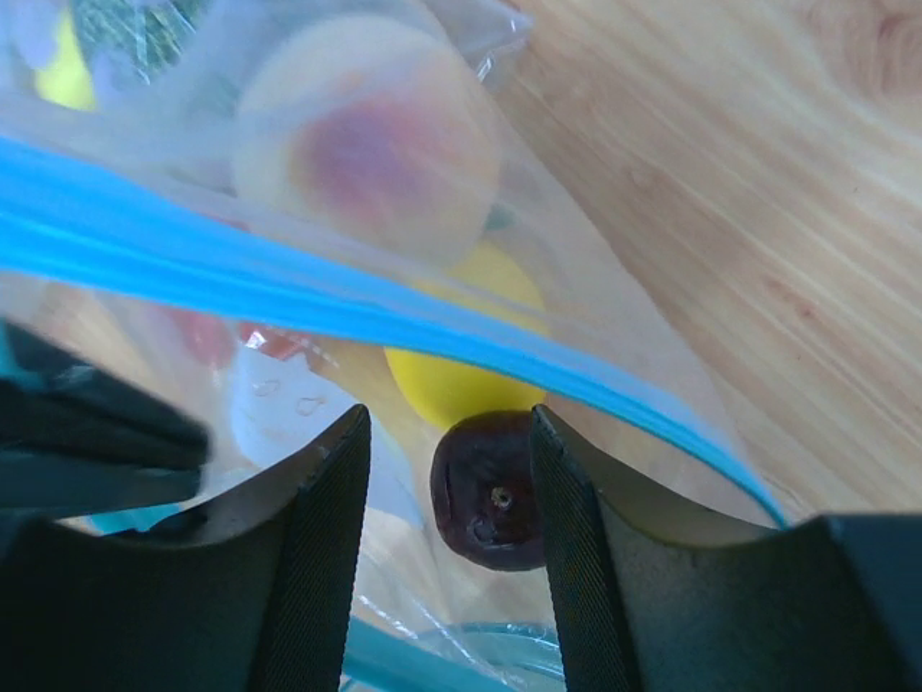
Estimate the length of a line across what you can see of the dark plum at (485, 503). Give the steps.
Real size ≈ 4.9 cm
Opposite edges: (477, 415), (492, 568)
Apparent size = √((492 − 477)² + (568 − 415)²) = 154 px
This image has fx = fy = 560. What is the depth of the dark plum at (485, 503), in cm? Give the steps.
Distance from the camera = focal length × real size ÷ apparent size = 560 × 4.9 ÷ 154 = 17.8 cm
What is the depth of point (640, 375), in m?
0.241
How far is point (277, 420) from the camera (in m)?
0.276
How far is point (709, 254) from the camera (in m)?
0.237
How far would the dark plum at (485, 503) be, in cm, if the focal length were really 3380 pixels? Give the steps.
Distance from the camera = focal length × real size ÷ apparent size = 3380 × 4.9 ÷ 154 = 107.5 cm
